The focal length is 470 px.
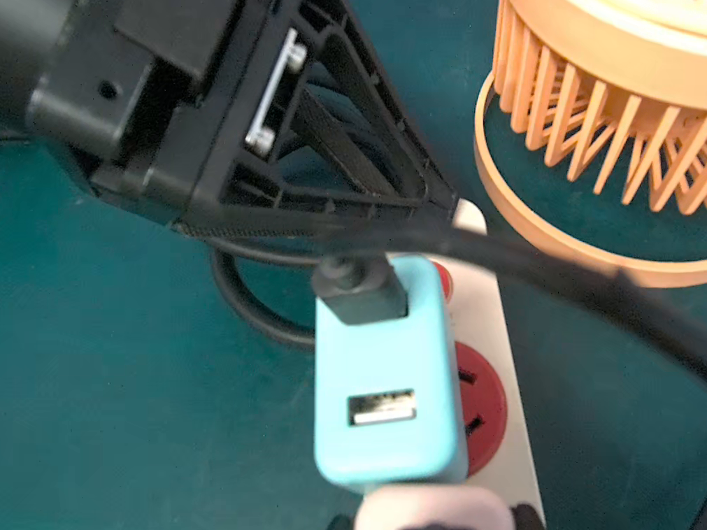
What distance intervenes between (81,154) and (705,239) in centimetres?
21.4

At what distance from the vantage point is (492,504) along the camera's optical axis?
0.072 metres

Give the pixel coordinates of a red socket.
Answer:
(482, 407)

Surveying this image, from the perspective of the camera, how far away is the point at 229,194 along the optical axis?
4.94 inches

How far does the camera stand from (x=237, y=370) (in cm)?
18.9

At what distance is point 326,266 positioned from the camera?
0.084 metres

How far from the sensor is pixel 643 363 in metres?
0.158

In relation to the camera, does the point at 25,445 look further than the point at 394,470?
Yes

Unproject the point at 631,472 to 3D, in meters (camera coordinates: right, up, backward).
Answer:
(0.094, -0.065, -0.144)

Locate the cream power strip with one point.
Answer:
(487, 319)

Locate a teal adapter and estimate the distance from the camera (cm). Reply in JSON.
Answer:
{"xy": [384, 377], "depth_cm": 8.7}

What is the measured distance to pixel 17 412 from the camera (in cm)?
19.6

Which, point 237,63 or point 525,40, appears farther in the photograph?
point 525,40

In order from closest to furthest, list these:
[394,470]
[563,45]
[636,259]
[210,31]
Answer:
[394,470], [210,31], [563,45], [636,259]

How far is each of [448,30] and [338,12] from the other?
14.2 centimetres

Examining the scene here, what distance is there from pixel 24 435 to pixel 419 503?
17.9cm

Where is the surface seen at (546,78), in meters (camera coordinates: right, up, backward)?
(0.068, 0.060, -0.158)

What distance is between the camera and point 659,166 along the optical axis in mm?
172

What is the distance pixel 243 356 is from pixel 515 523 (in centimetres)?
13.6

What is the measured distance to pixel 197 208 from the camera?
121 millimetres
